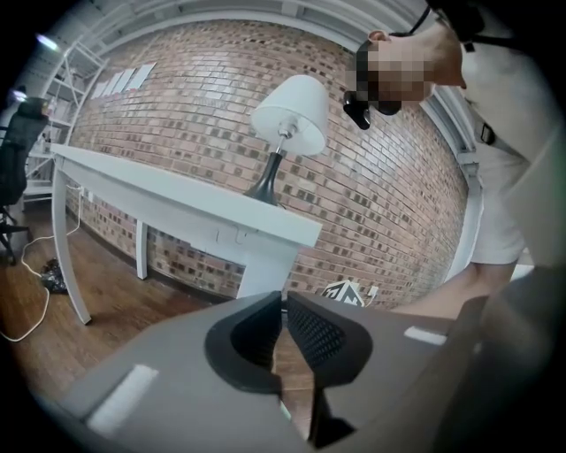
Is there a white-shaded lamp in view? (yes/no)
Yes

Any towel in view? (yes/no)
No

